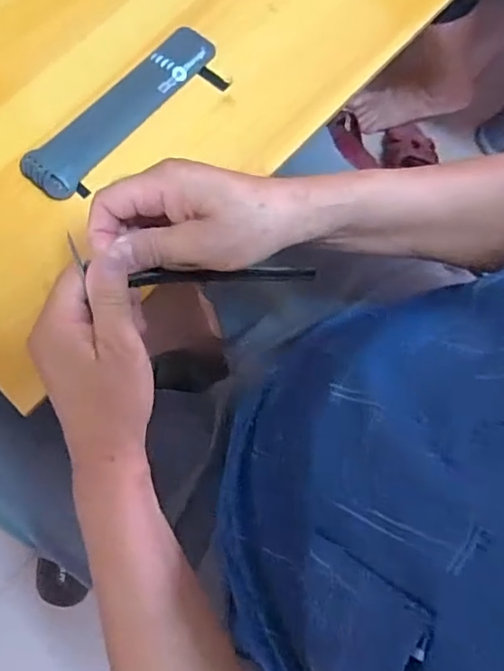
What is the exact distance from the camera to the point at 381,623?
0.816ft

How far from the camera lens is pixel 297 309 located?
0.554 meters

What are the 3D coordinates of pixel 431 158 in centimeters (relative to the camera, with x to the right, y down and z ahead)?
(29.6, -32.0, 103.4)

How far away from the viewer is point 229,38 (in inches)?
19.00

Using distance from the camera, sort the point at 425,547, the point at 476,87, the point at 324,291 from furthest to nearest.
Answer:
the point at 476,87
the point at 324,291
the point at 425,547

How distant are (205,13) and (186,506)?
0.430 metres

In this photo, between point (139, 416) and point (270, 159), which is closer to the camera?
point (139, 416)

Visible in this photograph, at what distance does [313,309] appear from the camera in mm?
535

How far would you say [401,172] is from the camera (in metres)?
0.368

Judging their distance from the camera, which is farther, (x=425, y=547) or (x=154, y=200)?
(x=154, y=200)

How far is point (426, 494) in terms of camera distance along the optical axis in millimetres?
268

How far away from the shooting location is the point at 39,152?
42.9 centimetres

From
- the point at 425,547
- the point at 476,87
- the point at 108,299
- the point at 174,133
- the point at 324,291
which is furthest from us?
the point at 476,87

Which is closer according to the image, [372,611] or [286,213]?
[372,611]

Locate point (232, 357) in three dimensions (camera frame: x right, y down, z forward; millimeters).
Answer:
(-27, 18, 580)

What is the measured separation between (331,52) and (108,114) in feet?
0.690

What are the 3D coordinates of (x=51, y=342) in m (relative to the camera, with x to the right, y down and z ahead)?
(-0.119, 0.003, 0.307)

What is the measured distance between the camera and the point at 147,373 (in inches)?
12.56

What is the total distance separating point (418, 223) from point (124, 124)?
0.252 m

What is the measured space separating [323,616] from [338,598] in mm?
18

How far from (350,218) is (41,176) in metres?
0.251

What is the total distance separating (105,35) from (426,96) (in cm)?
68.5

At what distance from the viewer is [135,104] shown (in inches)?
18.02
